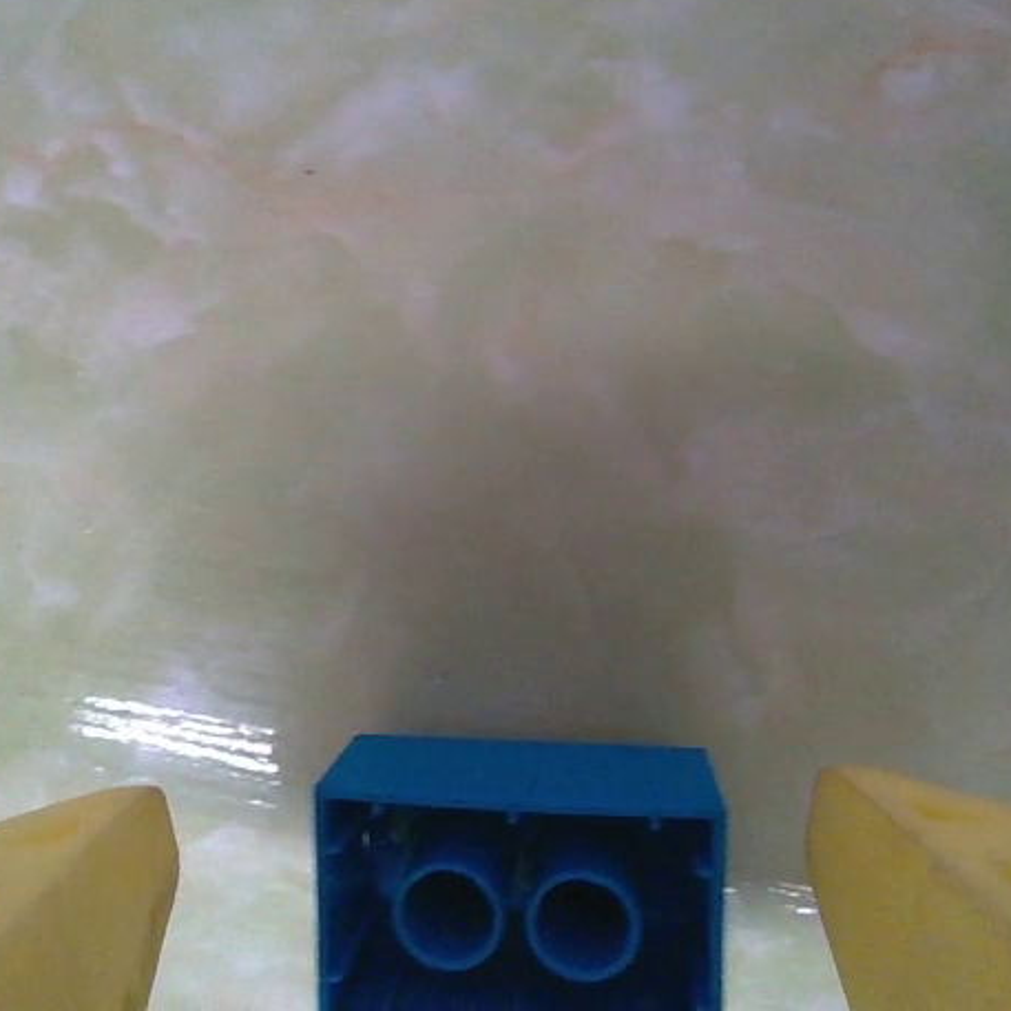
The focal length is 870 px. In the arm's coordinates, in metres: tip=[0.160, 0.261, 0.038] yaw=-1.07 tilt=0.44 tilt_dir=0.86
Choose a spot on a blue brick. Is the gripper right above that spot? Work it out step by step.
Blue brick: at (523, 879)
Spot straight below the gripper: (502, 786)
Offset right in the image ~ 0.002 m
Offset up in the image ~ -0.013 m
Image right, in the arm's axes = (cos(yaw), sin(yaw)) = (cos(-1.07), sin(-1.07)) = (0.480, -0.877)
Image up, in the arm's axes = (-sin(yaw), cos(yaw)) = (0.877, 0.480)
Move = offset right * image right + offset up * image up = 0.002 * (0.480, -0.877) + (-0.013) * (0.877, 0.480) = (-0.010, -0.008) m
Target = tip + move = (0.160, 0.261) + (-0.010, -0.008) = (0.150, 0.253) m
Distance to move = sqrt((-0.010)**2 + (-0.008)**2) = 0.013 m
Lined up (within 0.02 m)? 0.013 < 0.02, so yes
